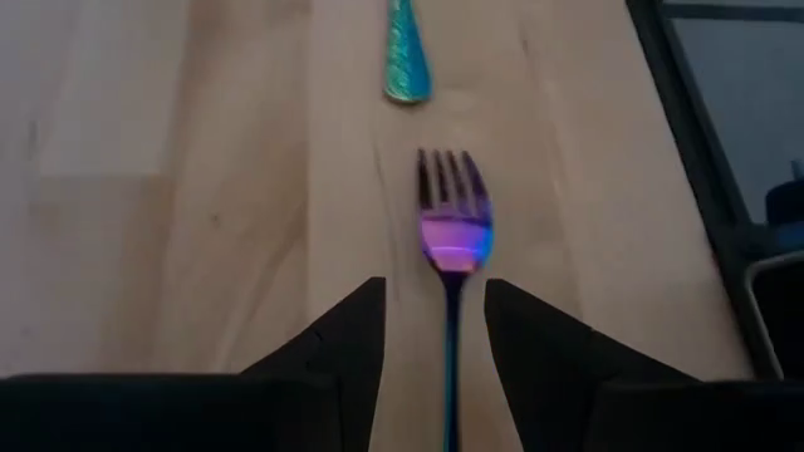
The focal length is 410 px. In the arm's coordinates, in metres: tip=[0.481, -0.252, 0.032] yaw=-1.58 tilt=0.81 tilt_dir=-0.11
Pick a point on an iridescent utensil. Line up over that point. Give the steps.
Iridescent utensil: pixel (408, 86)
Where the gripper would land: (426, 324)
Offset right in the image ~ -0.007 m
Offset up in the image ~ 0.094 m
Image right, in the arm's axes = (cos(yaw), sin(yaw)) = (cos(-1.58), sin(-1.58)) = (-0.009, -1.000)
Image up, in the arm's axes = (-sin(yaw), cos(yaw)) = (1.000, -0.009)
Move = offset right * image right + offset up * image up = -0.007 * (-0.009, -1.000) + 0.094 * (1.000, -0.009) = (0.094, 0.006) m
Goal = tip + move = (0.481, -0.252) + (0.094, 0.006) = (0.575, -0.246) m
Length of the move = sqrt(0.094**2 + 0.006**2) = 0.094 m
Lined up already (within 0.02 m)? 0.094 >= 0.02, so no
